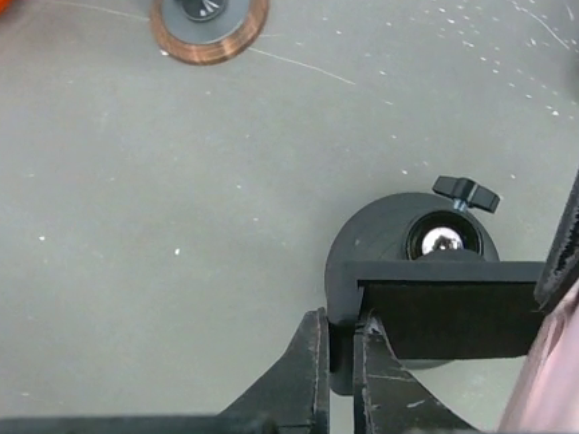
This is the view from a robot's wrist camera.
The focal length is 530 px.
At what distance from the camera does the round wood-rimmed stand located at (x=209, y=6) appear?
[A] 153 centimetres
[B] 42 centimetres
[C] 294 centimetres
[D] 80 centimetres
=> B
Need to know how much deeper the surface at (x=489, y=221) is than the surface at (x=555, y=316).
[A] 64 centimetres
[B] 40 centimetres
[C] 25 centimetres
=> C
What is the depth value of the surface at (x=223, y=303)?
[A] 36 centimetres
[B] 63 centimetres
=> A
